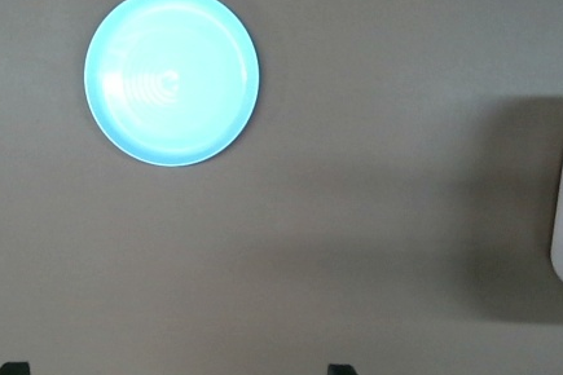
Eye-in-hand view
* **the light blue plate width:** 184 mm
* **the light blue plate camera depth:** 541 mm
